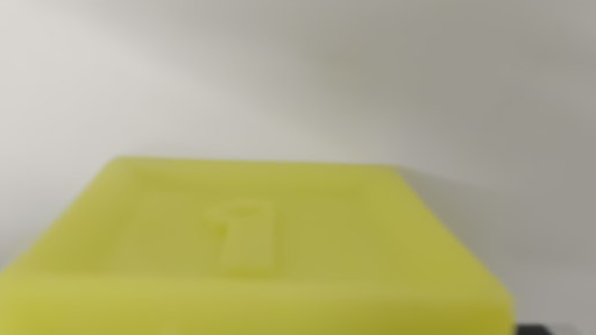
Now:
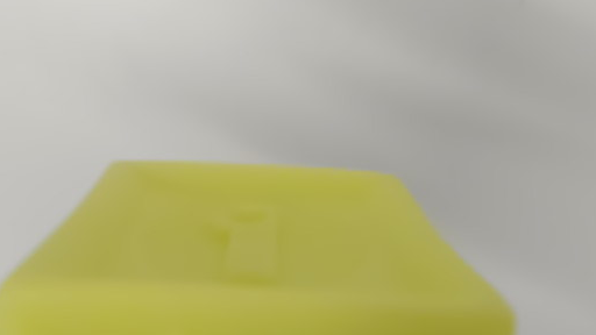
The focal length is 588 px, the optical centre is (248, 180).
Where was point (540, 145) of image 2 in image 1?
out of view
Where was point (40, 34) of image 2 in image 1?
out of view
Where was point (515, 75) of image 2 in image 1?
out of view
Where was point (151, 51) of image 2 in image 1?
out of view
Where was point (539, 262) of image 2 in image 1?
out of view
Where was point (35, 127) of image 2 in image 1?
out of view
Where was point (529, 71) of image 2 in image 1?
out of view
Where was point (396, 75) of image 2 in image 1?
out of view
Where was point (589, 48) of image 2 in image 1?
out of view
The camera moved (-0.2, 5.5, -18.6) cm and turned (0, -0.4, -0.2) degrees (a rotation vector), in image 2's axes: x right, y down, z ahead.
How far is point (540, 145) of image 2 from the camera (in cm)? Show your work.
Match in image 1: out of view, so can't triangulate
Depth ≈ 30.1 cm
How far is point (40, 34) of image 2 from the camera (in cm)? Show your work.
Match in image 1: out of view, so can't triangulate
Depth ≈ 29.3 cm
